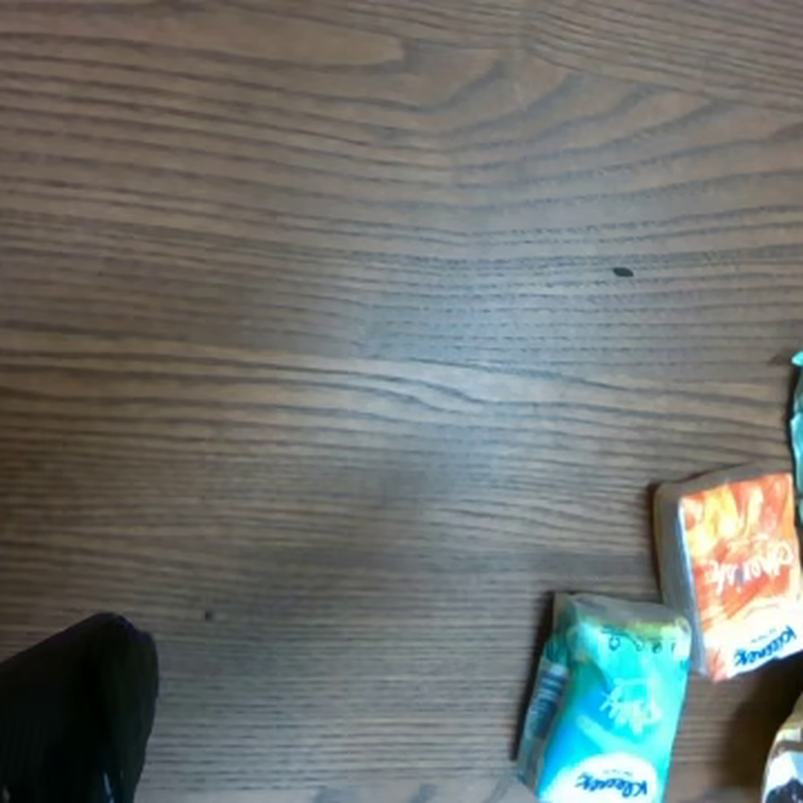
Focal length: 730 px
How far is the smaller nut packet at (726, 536) from the teal packet at (612, 679)? I need it in mm. Roughly is fine. Leave out the unit.
=> 69
Width of the smaller nut packet at (726, 536) please. I need it in mm. Roughly is fine. Leave out the unit.
=> 56
